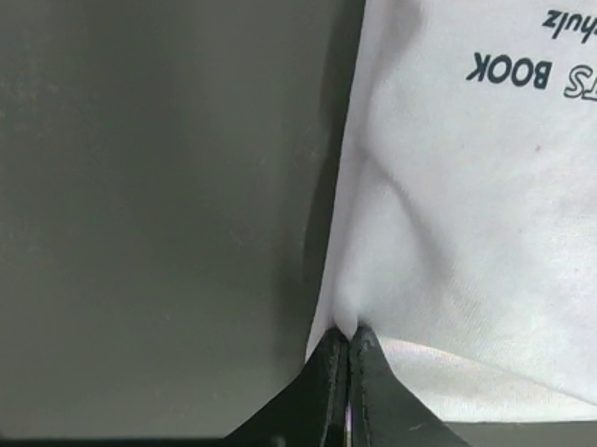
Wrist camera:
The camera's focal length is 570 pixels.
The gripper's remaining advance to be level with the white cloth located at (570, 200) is 1.8 centimetres.
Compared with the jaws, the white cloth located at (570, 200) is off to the right.
